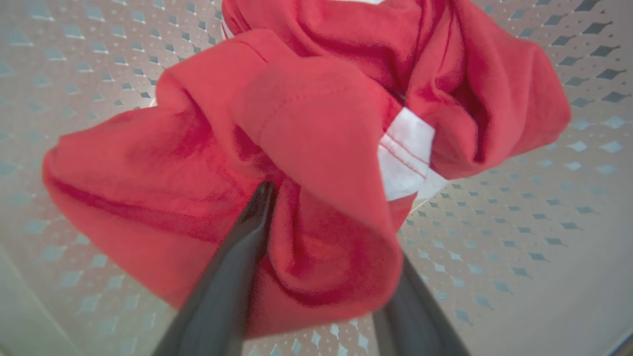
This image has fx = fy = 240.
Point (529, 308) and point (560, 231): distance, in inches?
Estimated: 2.0 inches.
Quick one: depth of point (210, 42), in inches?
6.0 inches.
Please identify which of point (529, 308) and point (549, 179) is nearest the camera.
Closer: point (529, 308)
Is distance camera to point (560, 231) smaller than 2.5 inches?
no
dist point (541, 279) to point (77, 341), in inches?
Just about 8.2 inches.
